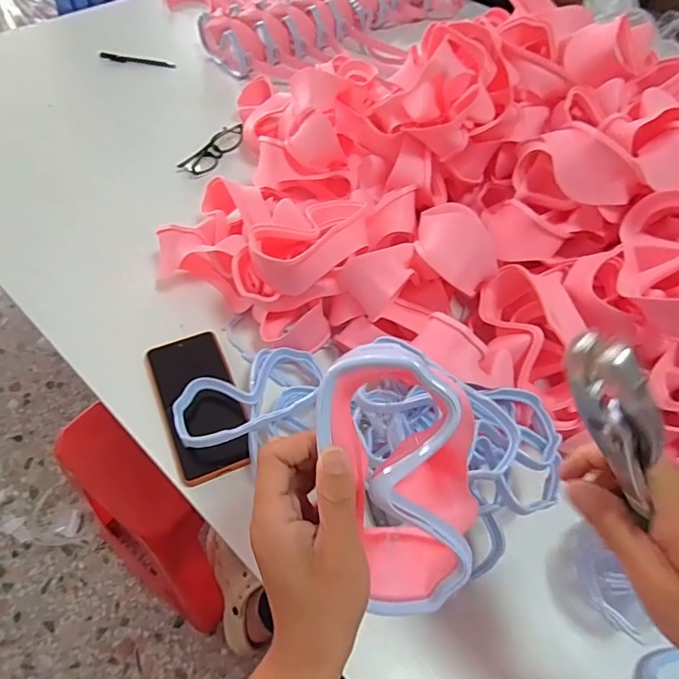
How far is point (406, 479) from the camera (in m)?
0.245
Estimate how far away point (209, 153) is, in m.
0.761
